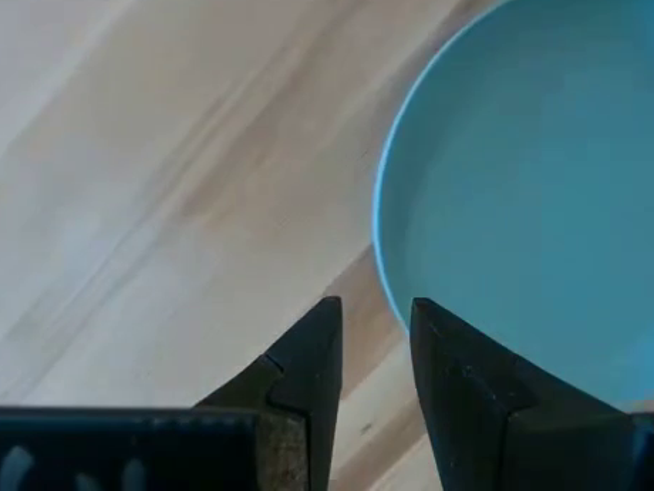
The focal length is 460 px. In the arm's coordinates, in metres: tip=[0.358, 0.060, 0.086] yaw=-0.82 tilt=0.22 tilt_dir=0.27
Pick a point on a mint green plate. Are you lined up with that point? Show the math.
Mint green plate: at (585, 192)
Going straight down, the gripper lands at: (341, 249)
Gap right in the picture ≈ 0.110 m
Gap up in the picture ≈ 0.024 m
Picture right, in the arm's axes = (cos(yaw), sin(yaw)) = (cos(-0.82), sin(-0.82)) = (0.682, -0.731)
Picture up, in the arm's axes = (-sin(yaw), cos(yaw)) = (0.731, 0.682)
Move = gap right × picture right + gap up × picture up = 0.110 × (0.682, -0.731) + 0.024 × (0.731, 0.682) = (0.093, -0.064) m
New position = tip + move = (0.358, 0.060) + (0.093, -0.064) = (0.451, -0.004) m
Distance to move = √(0.093² + (-0.064)²) = 0.113 m
Lined up (within 0.02 m)? 0.113 ≥ 0.02, so no
